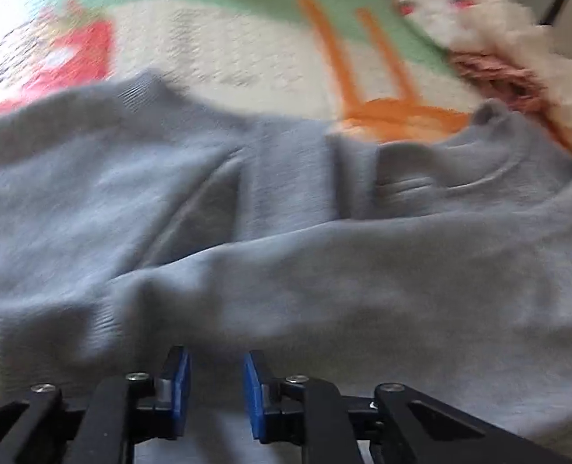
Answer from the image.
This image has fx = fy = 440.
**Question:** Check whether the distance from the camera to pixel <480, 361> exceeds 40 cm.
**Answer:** no

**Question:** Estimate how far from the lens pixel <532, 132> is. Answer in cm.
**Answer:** ~35.9 cm

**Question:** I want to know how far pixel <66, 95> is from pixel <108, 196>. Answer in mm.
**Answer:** ~85 mm

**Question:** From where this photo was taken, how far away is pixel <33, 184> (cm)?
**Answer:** ~22.3 cm

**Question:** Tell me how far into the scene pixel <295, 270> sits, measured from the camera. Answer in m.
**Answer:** ~0.199 m

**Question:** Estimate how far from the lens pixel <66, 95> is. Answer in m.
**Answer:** ~0.247 m

